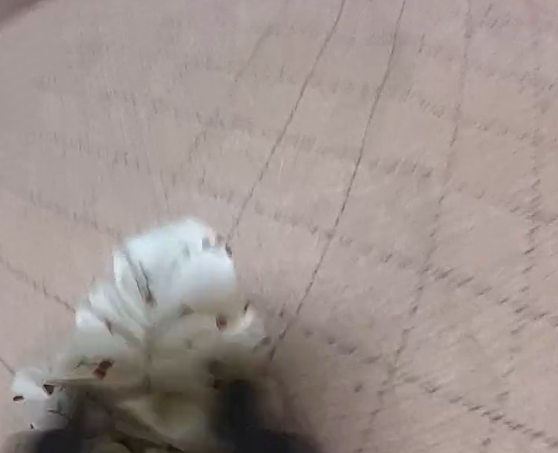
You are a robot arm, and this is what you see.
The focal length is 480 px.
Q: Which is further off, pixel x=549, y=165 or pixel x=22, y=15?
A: Pixel x=22, y=15.
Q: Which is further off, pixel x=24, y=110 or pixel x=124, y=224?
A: Pixel x=24, y=110.
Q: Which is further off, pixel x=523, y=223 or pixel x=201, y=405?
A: Pixel x=523, y=223.
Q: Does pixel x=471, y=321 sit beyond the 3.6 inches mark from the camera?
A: Yes.
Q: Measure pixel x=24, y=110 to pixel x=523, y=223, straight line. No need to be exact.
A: 10 inches.
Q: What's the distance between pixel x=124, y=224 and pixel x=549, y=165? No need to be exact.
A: 6 inches.
